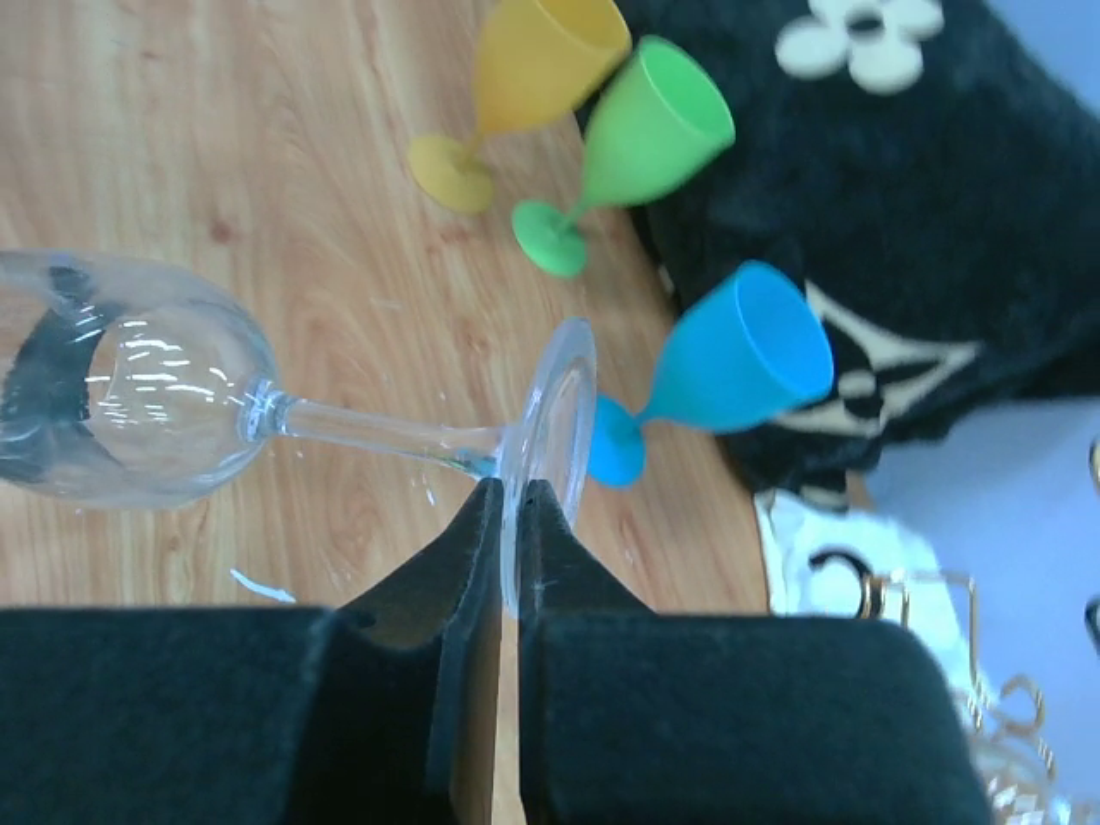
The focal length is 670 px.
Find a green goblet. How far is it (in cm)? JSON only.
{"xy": [662, 121], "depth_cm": 42.2}
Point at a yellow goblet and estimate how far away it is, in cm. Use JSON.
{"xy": [547, 52], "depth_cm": 39.4}
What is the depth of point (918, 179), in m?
0.451
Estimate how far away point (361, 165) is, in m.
0.476
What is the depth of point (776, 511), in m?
0.554
